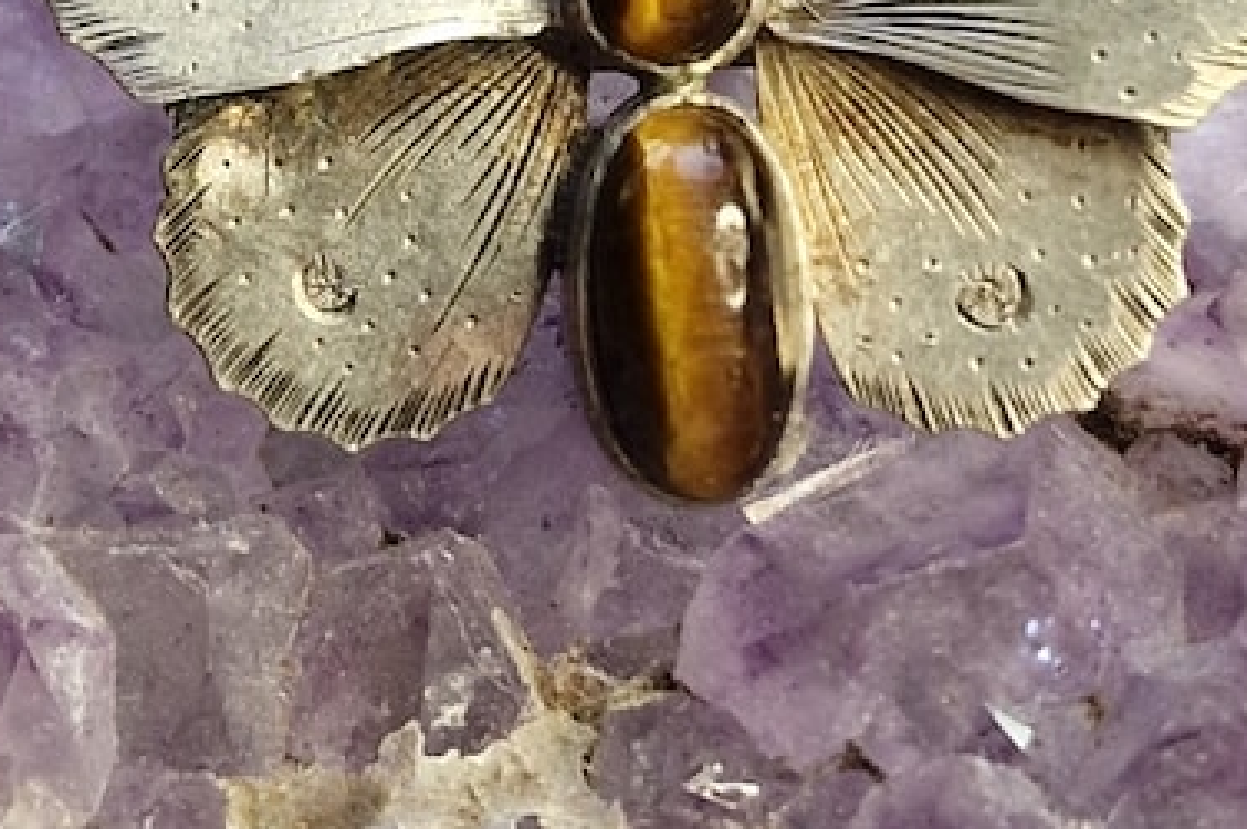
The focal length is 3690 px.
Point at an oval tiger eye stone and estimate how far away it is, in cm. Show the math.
Location: (691, 300)
Endpoints: (681, 101), (701, 502)
Size in the image = √((701 - 681)² + (502 - 101)²) = 401 px
Actual size ≈ 1.4 cm
Depth = focal length · actual size / size in the image = 3690 · 1.4 / 401 = 12.9 cm
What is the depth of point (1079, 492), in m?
0.129
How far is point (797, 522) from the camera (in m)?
0.128
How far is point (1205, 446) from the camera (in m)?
0.137
